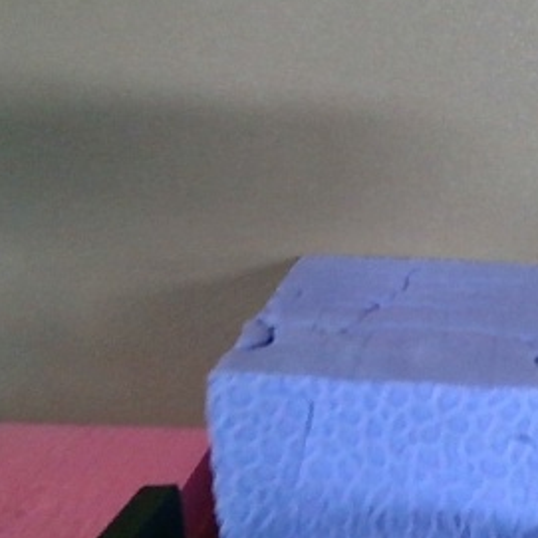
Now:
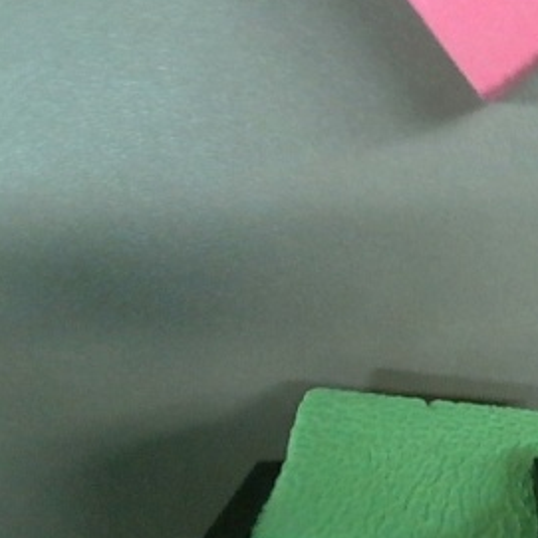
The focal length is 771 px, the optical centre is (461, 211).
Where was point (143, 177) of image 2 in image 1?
out of view
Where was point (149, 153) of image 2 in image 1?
out of view
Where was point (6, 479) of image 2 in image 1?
out of view
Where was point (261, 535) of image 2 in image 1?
on the gripper
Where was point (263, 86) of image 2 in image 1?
out of view
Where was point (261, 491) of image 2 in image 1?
on the gripper
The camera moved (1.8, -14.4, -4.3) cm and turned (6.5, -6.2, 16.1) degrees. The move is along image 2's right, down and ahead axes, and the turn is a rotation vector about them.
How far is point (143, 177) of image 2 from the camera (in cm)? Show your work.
In image 1: out of view, so can't triangulate
Depth ≈ 20.2 cm
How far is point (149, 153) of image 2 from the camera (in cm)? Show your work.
In image 1: out of view, so can't triangulate
Depth ≈ 20.1 cm
